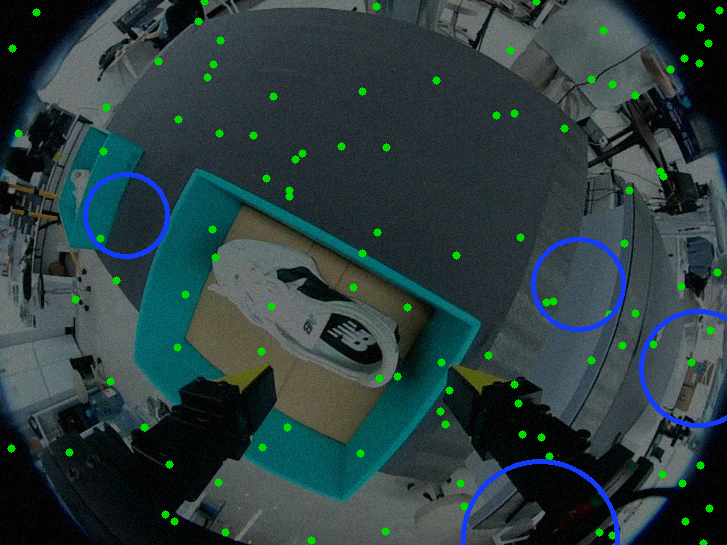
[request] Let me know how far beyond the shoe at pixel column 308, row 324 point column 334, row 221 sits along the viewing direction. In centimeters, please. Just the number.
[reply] 9.9
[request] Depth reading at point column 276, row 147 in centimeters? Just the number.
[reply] 36.2
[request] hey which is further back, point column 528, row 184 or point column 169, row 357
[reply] point column 528, row 184
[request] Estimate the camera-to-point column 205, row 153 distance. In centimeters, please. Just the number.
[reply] 36.3
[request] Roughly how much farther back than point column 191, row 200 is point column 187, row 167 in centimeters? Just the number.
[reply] 12.6
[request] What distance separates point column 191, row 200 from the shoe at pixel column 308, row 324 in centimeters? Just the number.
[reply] 21.9
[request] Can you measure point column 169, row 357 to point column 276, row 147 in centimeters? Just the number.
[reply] 40.8
